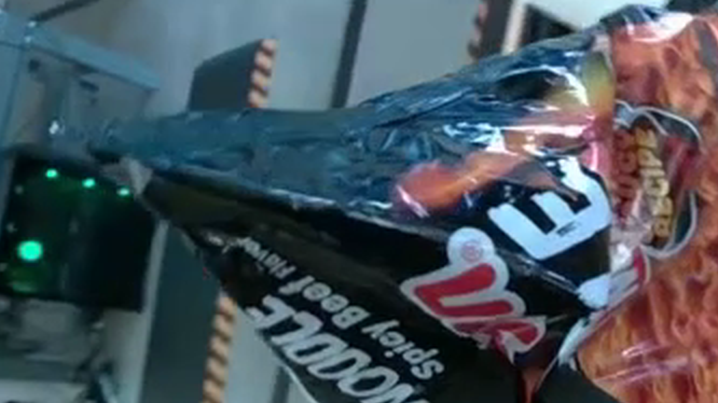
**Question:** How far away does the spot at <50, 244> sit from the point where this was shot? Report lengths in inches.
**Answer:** Roughly 92.1in.

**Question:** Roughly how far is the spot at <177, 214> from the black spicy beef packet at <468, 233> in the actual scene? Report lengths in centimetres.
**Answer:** Roughly 4.0cm in a straight line.

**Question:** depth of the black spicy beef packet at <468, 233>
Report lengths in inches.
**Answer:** The black spicy beef packet at <468, 233> sits about 3.5in away.

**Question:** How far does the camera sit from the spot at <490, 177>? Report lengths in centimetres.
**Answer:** The camera is 9.2cm from the spot at <490, 177>.

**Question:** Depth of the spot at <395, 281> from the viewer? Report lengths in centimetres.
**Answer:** It's 9.2cm away.

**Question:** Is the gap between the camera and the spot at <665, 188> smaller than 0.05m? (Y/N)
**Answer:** N

